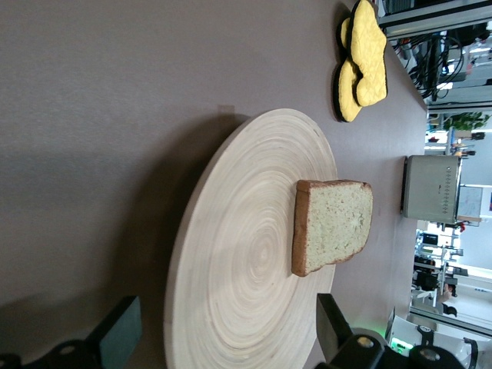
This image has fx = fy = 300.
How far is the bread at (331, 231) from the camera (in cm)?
39.0
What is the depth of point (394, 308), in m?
1.25
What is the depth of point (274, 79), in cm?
33.5
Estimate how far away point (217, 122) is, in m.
0.27
